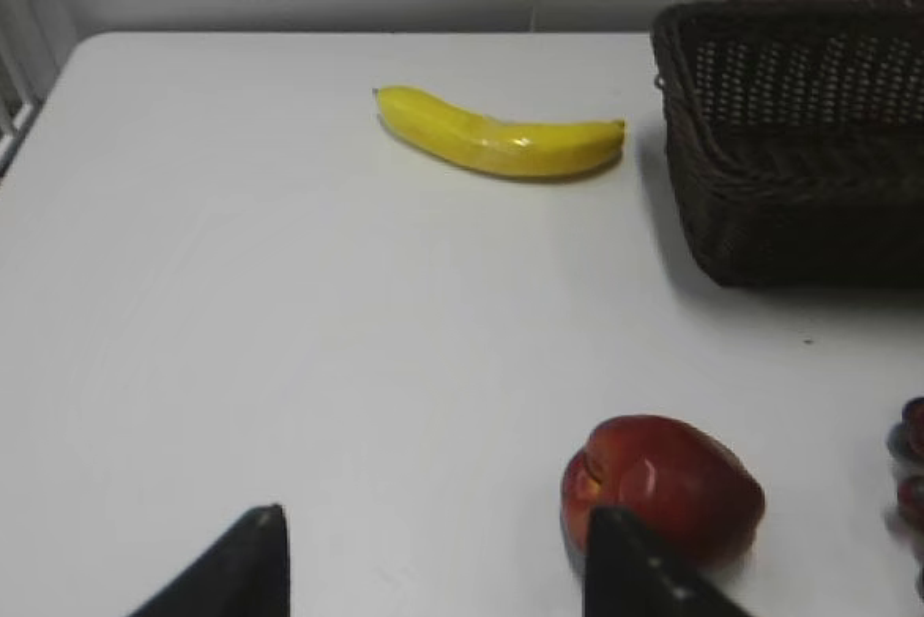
aligned with the yellow fruit at [505, 149] within 1 inch? (yes/no) No
What's the forward offset of the yellow fruit at [505, 149] from the fingertips along the tool axis? Give it in inches. Number only. 17.3
